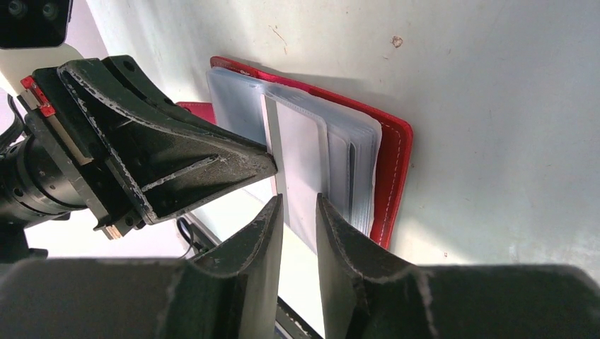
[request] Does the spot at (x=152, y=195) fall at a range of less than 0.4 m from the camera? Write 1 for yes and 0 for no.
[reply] 1
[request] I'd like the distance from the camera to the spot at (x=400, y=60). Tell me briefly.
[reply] Maybe 0.106 m.
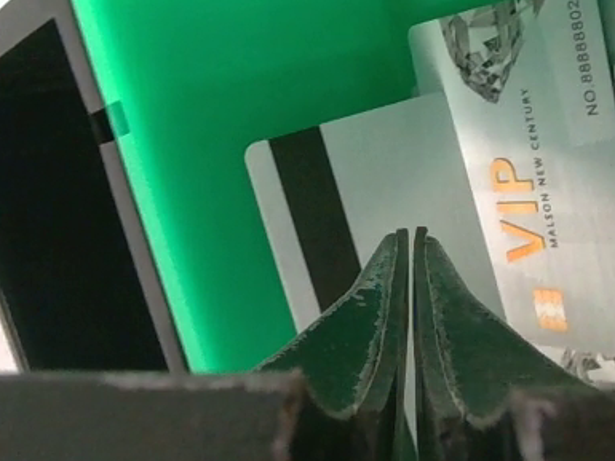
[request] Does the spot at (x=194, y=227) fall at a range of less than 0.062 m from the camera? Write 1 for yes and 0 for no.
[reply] 0
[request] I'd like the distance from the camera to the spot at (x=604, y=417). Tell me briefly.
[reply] Maybe 0.031 m.
